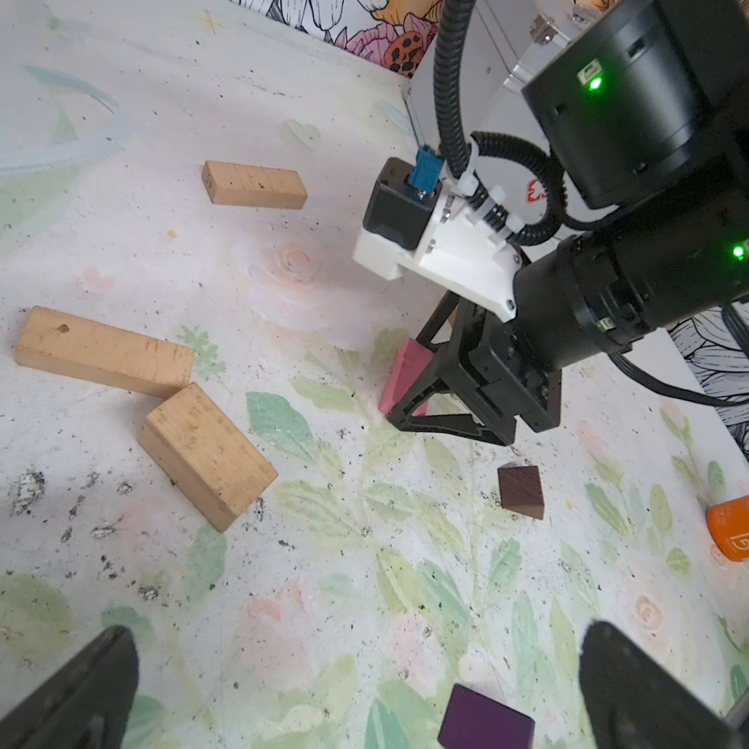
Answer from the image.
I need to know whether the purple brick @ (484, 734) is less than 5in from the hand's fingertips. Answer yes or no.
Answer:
no
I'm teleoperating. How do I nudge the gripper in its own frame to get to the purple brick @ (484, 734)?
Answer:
2.5in to the right, 6.2in down, 2.8in forward
